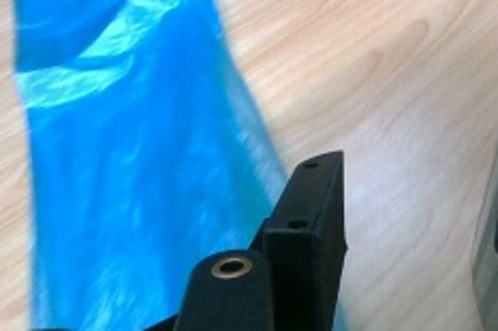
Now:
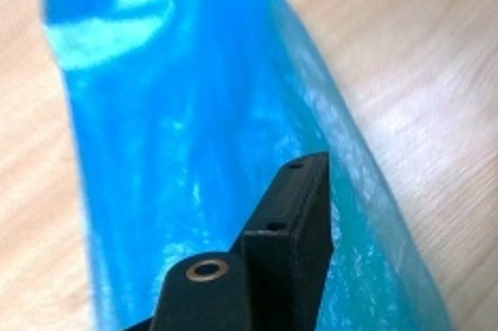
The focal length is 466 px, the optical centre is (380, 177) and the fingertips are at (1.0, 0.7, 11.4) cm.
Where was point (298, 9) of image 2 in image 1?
[240, 68]
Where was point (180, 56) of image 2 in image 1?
[135, 102]
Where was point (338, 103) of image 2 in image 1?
[266, 145]
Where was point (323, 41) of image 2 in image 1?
[261, 95]
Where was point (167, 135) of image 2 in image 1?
[118, 169]
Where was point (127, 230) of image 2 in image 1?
[73, 252]
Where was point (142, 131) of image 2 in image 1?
[95, 164]
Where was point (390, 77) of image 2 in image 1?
[316, 126]
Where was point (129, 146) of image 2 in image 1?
[82, 176]
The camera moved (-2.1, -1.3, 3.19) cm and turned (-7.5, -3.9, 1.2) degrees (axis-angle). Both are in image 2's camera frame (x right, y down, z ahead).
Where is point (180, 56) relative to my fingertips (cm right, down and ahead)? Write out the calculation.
In image 1: (135, 102)
Lens distortion: small
Corrected for the turn = (135, 102) rotated by (7.5, 3.9, -1.2) degrees = (166, 46)
Parallax in x = 166 − 180 = -14 px
Pixels from centre = 166 − 380 = -214 px
Depth = (focal length × move right − pixels from centre × move ahead) / parallax = (466 × (-2.1) − (-214) × 3.19) / (-14) = (-978.6 − (-682.66)) / (-14) = -295.94 / (-14) = 21.1 cm
Right of the camera = (x − centre x) × depth / focal length = (180 − 380) × 21.1 / 466 = -9.1 cm
Down from the camera = (y − centre y) × depth / focal length = (56 − 177) × 21.1 / 466 = -5.5 cm
Offset = (right, down, depth) − fingertips = (-9.1, -5.5, 21.1) − (1.0, 0.7, 11.4) = (-10.1, -6.2, 9.7) cm
Is that point where the fingertips would close? no
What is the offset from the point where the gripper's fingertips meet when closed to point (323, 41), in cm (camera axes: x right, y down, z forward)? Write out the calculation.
In image 1: (261, 95)
Lens distortion: small
Corrected for the turn = (261, 95) rotated by (7.5, 3.9, -1.2) degrees = (289, 34)
Parallax in x = 289 − 323 = -34 px
Pixels from centre = 289 − 380 = -91 px
Depth = (focal length × move right − pixels from centre × move ahead) / parallax = (466 × (-2.1) − (-91) × 3.19) / (-34) = (-978.6 − (-290.29)) / (-34) = -688.31 / (-34) = 20.2 cm
Right of the camera = (x − centre x) × depth / focal length = (323 − 380) × 20.2 / 466 = -2.5 cm
Down from the camera = (y − centre y) × depth / focal length = (41 − 177) × 20.2 / 466 = -5.9 cm
Offset = (right, down, depth) − fingertips = (-2.5, -5.9, 20.2) − (1.0, 0.7, 11.4) = (-3.5, -6.6, 8.8) cm
Is that point where the fingertips would close? no
